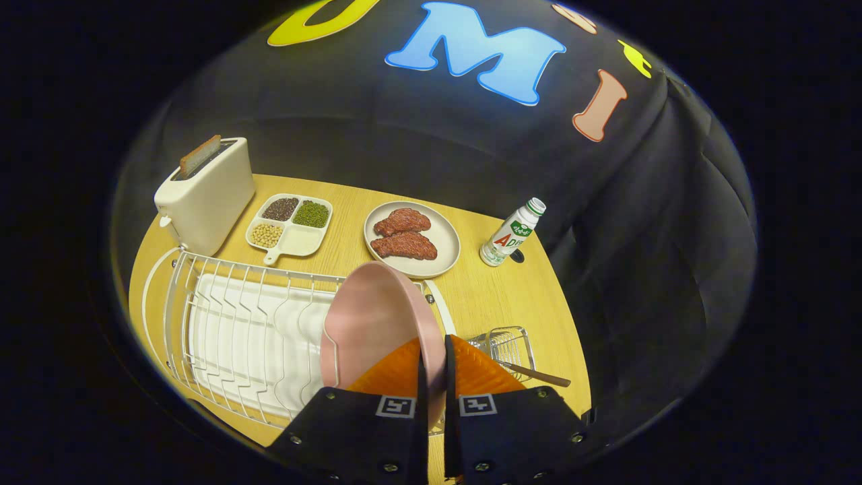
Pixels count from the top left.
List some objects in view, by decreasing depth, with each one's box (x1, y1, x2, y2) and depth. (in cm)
1. white divided plate: [364, 201, 461, 278], 48.4 cm
2. raw meat patty: [374, 208, 431, 236], 45.4 cm
3. raw meat patty: [370, 232, 437, 260], 42.4 cm
4. white bottle: [479, 197, 546, 267], 38.8 cm
5. white divided plate: [246, 193, 333, 265], 33.9 cm

